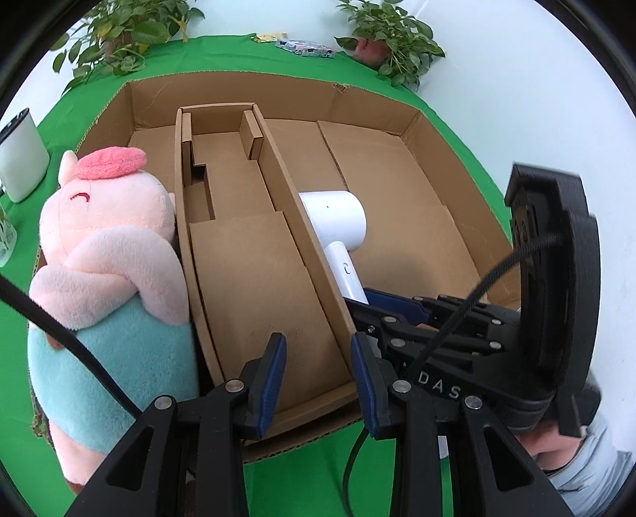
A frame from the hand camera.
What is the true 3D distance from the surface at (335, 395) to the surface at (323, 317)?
4 cm

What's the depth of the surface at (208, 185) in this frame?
17 cm

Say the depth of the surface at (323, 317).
14 cm

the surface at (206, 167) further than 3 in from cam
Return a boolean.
True

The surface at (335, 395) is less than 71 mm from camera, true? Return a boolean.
False

